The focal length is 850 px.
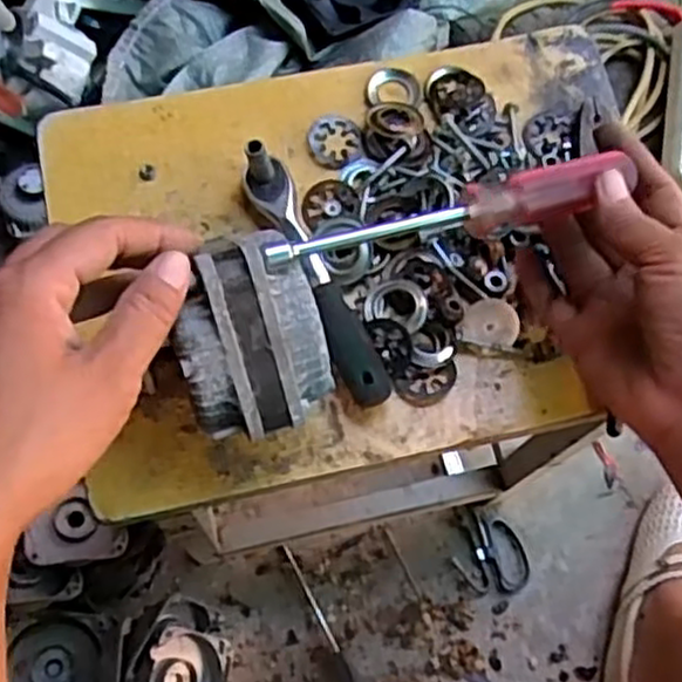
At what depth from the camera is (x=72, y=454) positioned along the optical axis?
28.7cm

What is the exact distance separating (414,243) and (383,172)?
0.04 metres

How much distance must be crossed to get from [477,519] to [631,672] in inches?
7.53

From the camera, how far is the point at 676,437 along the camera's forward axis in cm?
33.9

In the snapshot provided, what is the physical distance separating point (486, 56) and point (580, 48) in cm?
5.7

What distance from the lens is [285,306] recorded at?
0.35 metres

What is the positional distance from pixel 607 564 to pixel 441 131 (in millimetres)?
555

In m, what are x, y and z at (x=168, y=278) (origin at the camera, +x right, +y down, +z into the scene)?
(-0.067, -0.024, 0.329)

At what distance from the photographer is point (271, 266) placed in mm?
349

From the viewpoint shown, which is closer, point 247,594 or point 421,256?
point 421,256

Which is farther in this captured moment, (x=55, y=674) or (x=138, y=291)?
(x=55, y=674)

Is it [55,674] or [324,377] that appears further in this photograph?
[55,674]

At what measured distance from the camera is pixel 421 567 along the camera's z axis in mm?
830

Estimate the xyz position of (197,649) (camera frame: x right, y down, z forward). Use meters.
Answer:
(-0.125, 0.269, 0.736)

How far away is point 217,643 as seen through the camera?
73.7cm

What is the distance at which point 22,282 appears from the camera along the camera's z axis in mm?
297

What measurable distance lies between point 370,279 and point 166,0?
2.085ft

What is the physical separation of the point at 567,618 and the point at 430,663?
146 mm

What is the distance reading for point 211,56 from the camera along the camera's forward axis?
3.007ft

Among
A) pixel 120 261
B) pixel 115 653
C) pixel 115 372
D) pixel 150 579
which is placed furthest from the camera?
pixel 150 579

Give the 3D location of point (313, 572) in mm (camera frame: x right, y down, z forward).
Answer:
(-27, 226, 826)

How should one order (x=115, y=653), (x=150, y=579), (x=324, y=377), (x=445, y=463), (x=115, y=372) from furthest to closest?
(x=445, y=463), (x=150, y=579), (x=115, y=653), (x=324, y=377), (x=115, y=372)

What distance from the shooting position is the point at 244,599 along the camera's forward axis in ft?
2.69
